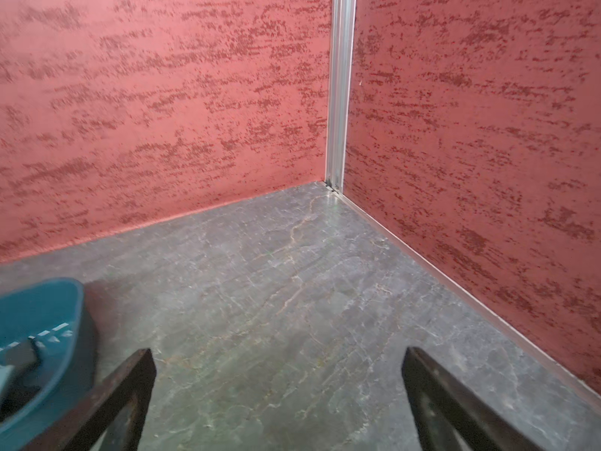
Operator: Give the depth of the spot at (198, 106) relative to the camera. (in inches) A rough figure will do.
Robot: ~18 in
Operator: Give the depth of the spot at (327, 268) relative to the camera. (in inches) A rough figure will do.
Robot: ~15 in
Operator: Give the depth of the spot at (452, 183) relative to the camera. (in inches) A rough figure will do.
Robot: ~15 in
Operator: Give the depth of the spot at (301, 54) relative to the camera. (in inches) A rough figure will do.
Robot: ~19 in
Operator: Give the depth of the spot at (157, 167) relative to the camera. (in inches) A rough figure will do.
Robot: ~18 in
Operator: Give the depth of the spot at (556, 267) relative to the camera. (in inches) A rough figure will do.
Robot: ~12 in
